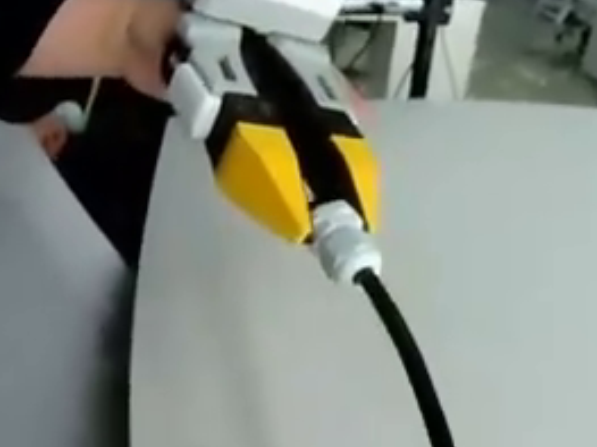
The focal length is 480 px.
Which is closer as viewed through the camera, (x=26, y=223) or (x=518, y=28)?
(x=26, y=223)

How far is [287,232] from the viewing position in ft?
0.559

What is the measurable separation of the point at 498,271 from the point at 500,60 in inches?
153.58

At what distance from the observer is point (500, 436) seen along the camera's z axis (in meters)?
0.240

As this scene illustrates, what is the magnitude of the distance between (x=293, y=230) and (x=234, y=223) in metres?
0.263

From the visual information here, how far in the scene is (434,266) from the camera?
370 mm

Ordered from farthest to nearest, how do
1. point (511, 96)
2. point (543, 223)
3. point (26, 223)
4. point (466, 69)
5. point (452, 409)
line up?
point (511, 96) → point (466, 69) → point (543, 223) → point (26, 223) → point (452, 409)

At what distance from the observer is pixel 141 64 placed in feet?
0.916

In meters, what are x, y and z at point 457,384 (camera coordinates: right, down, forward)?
(0.096, 0.100, 0.275)

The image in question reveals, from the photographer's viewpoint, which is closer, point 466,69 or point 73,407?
point 73,407

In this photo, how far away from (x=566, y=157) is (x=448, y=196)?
21.8cm

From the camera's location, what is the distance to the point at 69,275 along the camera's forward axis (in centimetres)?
33.5

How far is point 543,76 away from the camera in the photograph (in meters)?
3.458

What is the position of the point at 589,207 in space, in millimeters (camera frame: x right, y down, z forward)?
(305, -24, 447)

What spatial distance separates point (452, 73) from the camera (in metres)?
1.983

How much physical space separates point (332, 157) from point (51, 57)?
22.9 cm

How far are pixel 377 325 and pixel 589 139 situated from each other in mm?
504

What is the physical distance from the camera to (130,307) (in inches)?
15.30

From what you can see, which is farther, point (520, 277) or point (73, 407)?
point (520, 277)

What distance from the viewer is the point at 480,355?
294 millimetres

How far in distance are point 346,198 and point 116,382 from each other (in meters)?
0.239

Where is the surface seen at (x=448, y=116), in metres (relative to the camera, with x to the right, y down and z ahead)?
(0.199, -0.151, 0.632)

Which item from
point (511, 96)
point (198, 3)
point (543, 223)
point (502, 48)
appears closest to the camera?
point (198, 3)
